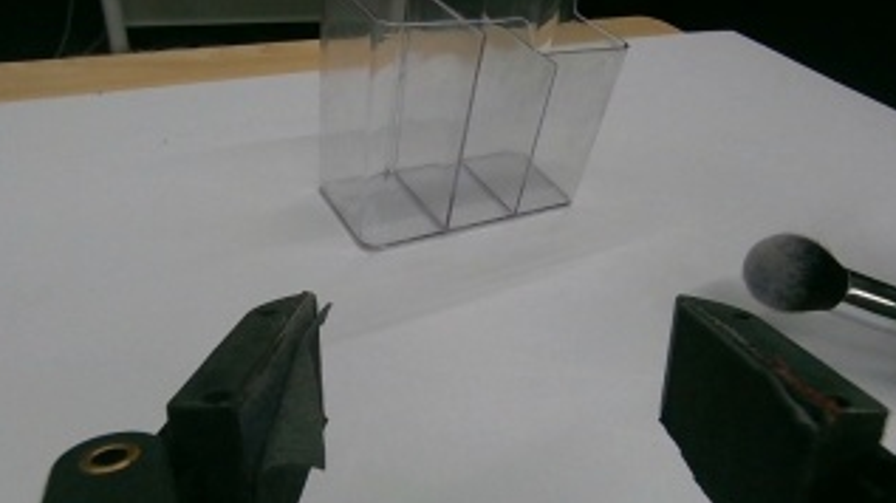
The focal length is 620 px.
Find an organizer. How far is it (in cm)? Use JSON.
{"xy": [470, 69], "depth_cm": 23.8}
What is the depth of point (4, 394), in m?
0.199
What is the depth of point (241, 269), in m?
0.260
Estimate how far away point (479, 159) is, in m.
0.274
